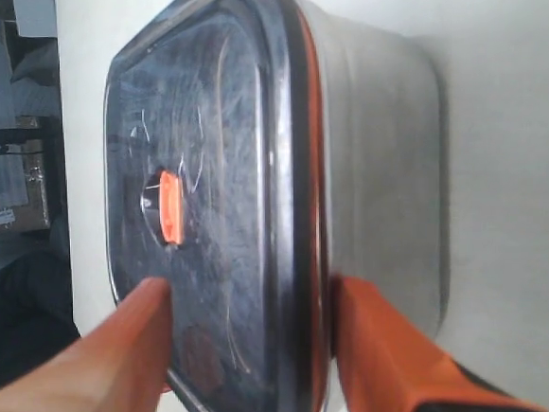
What side-to-side motion aligns the claw with the shiny steel lunch box at (x=379, y=152)?
a. right: 3.7 centimeters
b. left: 3.7 centimeters

a

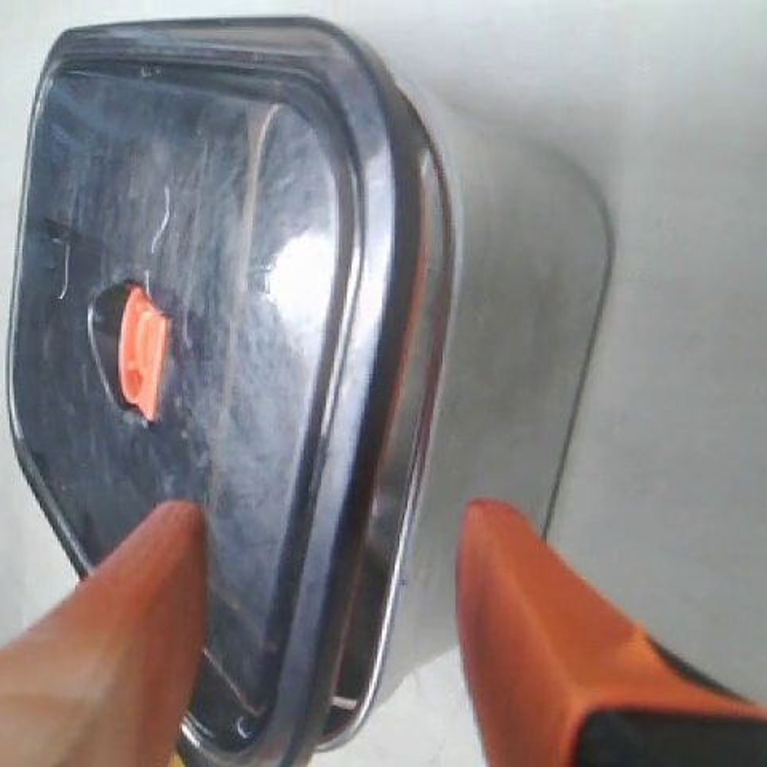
What side-to-side motion aligns the claw with the lid at (x=218, y=320)?
a. right: 2.3 centimeters
b. left: 2.3 centimeters

b

